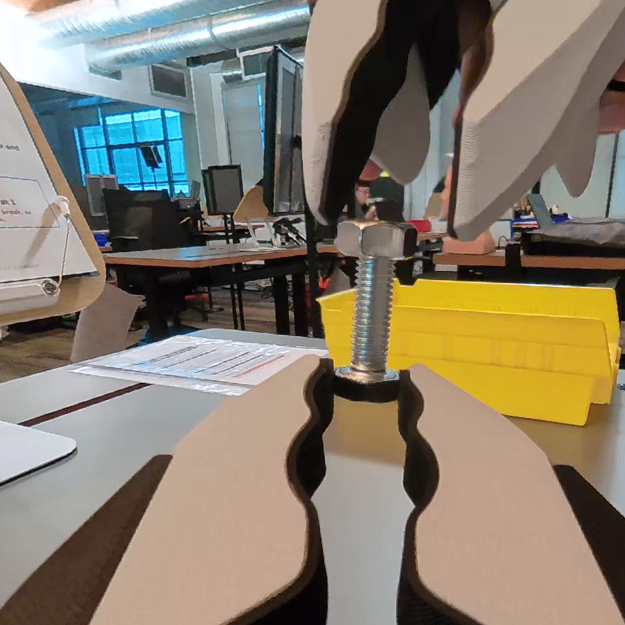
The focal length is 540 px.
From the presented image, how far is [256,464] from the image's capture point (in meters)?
0.09

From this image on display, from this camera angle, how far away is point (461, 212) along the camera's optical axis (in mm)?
115

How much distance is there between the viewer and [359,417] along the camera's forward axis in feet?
1.69

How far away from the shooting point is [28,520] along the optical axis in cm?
36.1

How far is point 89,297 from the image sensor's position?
0.48 metres

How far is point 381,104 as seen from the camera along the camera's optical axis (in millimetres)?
147

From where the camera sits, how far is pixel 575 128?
0.12 meters

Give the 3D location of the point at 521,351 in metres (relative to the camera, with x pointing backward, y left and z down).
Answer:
(-0.472, -0.192, 0.038)

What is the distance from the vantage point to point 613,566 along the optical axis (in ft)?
0.21

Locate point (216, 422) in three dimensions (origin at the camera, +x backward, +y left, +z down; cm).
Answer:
(-10.4, 1.8, 2.2)

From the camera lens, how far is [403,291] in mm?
715
